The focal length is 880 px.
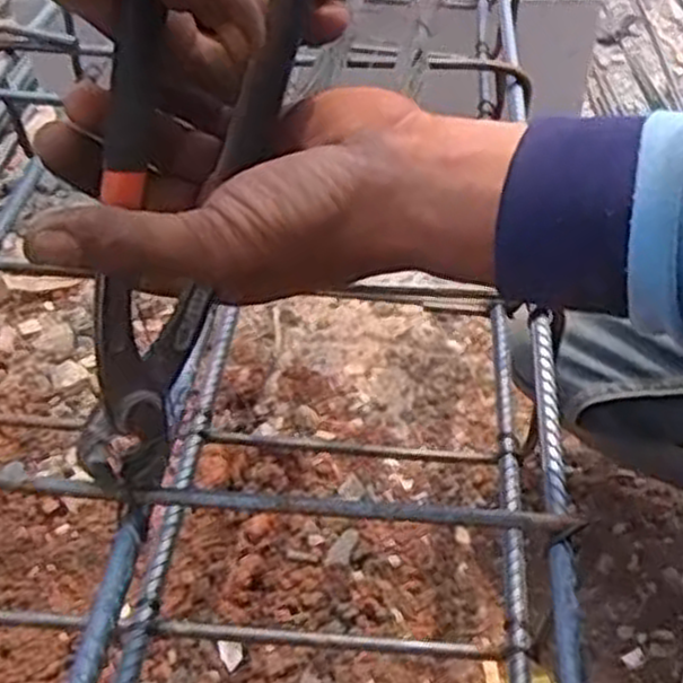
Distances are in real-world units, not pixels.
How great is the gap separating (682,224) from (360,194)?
101 mm

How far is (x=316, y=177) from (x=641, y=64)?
3.323 ft

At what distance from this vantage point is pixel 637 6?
126.5cm

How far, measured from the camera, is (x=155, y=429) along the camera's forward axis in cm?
32.7

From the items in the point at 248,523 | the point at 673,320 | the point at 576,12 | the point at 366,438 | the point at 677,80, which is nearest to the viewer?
the point at 673,320

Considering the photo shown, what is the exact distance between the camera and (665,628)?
58.7 centimetres

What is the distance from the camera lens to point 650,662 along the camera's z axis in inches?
22.50

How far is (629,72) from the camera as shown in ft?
3.692

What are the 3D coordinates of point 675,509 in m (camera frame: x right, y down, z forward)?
(0.251, 0.126, 0.650)

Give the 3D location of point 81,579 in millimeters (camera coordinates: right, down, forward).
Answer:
(-176, 162, 634)

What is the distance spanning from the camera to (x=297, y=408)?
740 millimetres

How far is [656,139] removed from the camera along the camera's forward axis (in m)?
0.260

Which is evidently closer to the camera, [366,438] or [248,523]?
[248,523]

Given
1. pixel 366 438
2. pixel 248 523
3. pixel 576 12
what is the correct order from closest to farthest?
pixel 248 523
pixel 366 438
pixel 576 12

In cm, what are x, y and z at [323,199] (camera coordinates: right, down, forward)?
(-0.6, -4.6, 28.4)

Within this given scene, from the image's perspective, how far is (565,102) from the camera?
0.923m

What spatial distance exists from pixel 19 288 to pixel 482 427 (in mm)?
440

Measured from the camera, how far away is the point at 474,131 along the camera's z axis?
0.291 m

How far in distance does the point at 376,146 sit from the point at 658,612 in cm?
44.3

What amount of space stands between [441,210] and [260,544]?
0.412m

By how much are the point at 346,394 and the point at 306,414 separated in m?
0.038

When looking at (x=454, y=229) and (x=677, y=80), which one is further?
(x=677, y=80)

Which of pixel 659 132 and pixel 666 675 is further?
pixel 666 675
